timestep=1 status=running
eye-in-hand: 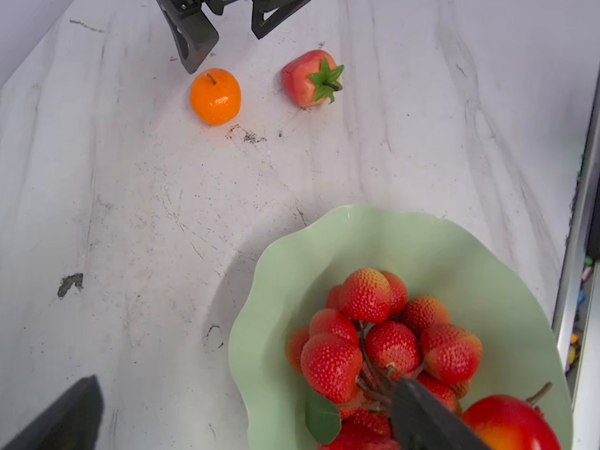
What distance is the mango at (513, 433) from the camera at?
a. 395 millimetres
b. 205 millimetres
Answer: b
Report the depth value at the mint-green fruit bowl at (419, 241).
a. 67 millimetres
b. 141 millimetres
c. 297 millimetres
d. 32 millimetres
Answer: c
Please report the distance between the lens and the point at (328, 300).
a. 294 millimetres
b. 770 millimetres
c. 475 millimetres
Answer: a
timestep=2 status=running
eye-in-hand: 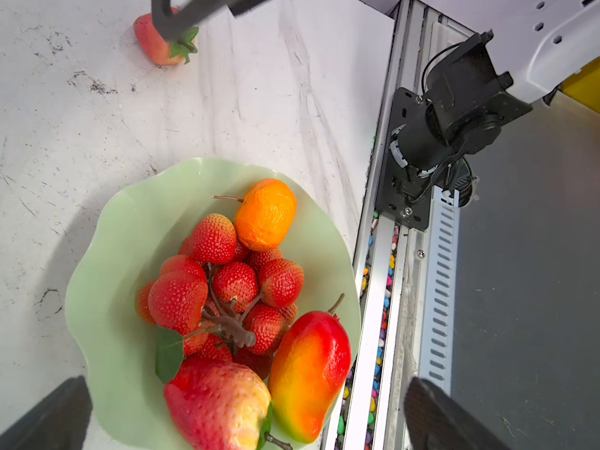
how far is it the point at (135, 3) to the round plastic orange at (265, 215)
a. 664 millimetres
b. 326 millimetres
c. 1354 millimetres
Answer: b
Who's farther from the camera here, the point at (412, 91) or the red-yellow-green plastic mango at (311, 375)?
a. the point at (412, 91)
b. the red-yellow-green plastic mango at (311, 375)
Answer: a
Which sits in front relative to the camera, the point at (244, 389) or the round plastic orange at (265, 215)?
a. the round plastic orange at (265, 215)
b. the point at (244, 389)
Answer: b
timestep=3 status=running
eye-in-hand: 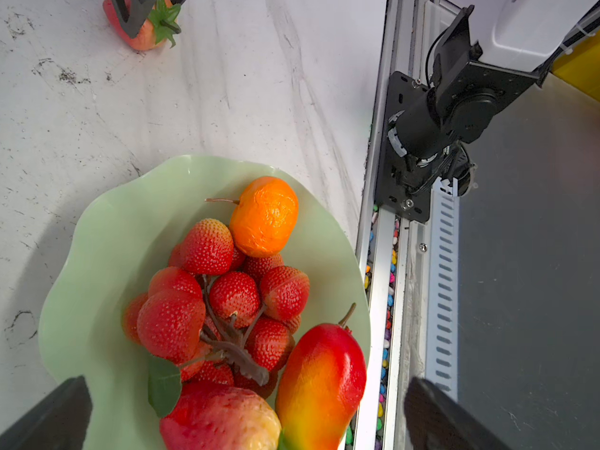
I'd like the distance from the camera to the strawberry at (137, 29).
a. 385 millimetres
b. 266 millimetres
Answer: b
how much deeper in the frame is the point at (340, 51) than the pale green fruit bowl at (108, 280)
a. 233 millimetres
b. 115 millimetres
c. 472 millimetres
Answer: a
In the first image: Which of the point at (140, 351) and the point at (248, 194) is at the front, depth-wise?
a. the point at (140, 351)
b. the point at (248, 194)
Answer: a
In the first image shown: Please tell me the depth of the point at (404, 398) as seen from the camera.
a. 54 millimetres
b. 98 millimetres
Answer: b
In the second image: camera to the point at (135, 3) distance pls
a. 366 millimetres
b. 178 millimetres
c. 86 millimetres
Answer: a
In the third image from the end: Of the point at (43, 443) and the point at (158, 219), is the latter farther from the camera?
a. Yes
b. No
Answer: a
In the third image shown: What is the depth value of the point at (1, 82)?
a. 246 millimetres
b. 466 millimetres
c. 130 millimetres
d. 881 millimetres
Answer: a
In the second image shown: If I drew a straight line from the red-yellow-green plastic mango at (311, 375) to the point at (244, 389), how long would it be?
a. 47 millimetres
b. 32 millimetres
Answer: a
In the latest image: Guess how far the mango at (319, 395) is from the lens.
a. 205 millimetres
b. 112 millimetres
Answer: a
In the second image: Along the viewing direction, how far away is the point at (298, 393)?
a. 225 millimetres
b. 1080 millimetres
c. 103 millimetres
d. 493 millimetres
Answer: a
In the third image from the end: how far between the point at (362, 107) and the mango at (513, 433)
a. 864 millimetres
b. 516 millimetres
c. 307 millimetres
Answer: c
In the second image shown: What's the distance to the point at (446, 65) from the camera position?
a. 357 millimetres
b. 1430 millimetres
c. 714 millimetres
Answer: a
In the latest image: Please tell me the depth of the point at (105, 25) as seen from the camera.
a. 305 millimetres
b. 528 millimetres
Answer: a
